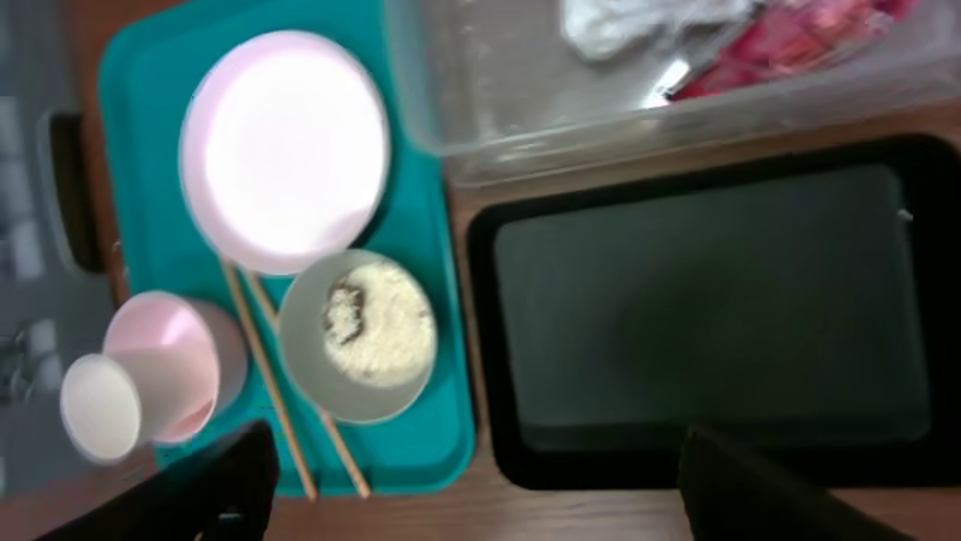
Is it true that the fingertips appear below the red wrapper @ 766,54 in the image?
Yes.
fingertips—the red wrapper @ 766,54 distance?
About 29.6 cm straight-line.
